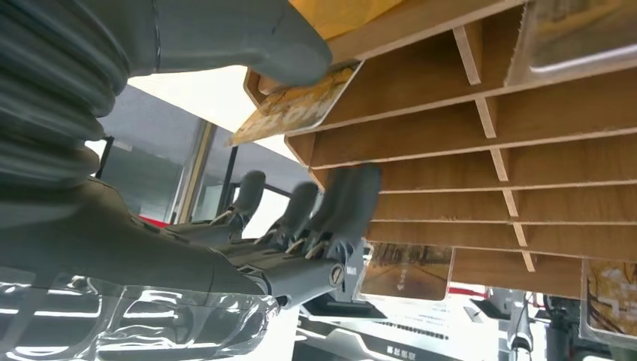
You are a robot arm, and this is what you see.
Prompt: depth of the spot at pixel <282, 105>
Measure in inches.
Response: roughly 4.9in

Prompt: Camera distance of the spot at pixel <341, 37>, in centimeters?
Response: roughly 12.4cm

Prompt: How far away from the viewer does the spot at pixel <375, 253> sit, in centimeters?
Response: roughly 21.1cm

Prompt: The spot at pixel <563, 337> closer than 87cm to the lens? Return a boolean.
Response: false

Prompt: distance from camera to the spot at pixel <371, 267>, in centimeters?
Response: roughly 20.5cm

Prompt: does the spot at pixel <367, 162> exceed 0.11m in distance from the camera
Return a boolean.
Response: true

